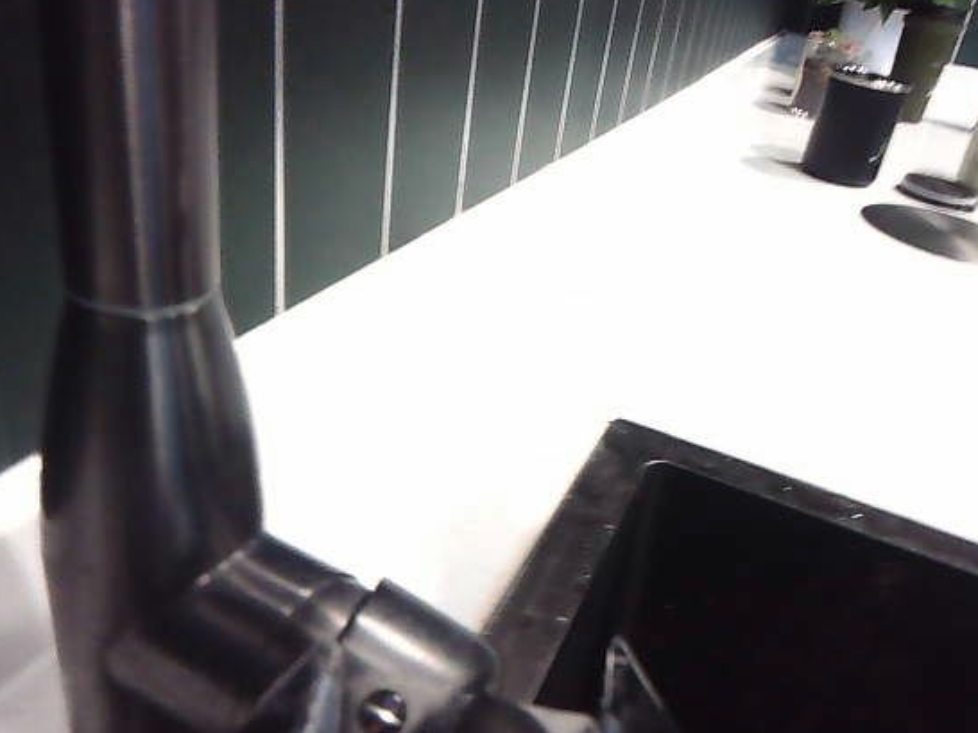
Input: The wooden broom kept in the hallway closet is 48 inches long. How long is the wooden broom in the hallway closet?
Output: 48 inches
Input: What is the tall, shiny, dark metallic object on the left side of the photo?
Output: A faucet
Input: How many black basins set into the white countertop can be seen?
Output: There is one black basin.
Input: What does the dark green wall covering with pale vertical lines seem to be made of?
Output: Tiles with pale grout
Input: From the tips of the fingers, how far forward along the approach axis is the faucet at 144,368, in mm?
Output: 55 millimetres
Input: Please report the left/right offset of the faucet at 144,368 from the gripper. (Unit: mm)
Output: 61 millimetres to the left
